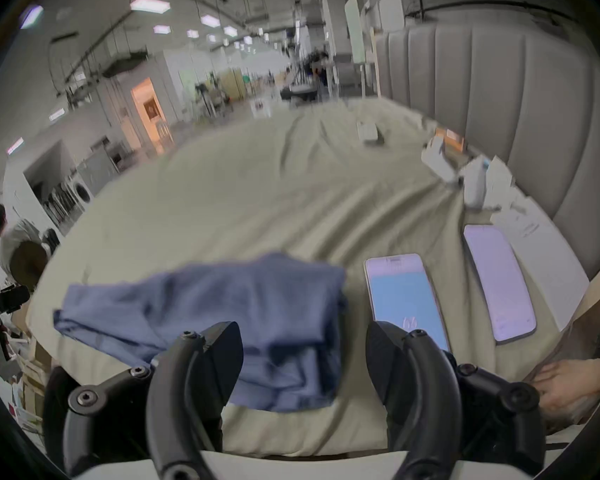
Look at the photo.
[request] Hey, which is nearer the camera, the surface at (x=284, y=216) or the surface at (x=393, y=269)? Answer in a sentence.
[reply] Measured from the camera, the closer of the surface at (x=284, y=216) and the surface at (x=393, y=269) is the surface at (x=393, y=269).
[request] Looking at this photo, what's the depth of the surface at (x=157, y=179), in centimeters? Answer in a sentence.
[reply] The distance between the camera and the surface at (x=157, y=179) comes out to 62.7 cm.
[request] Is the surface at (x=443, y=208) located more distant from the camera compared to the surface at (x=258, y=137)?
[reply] No.
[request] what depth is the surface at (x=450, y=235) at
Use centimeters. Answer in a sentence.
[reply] Seen from the camera, the surface at (x=450, y=235) lies at a depth of 22.9 cm.
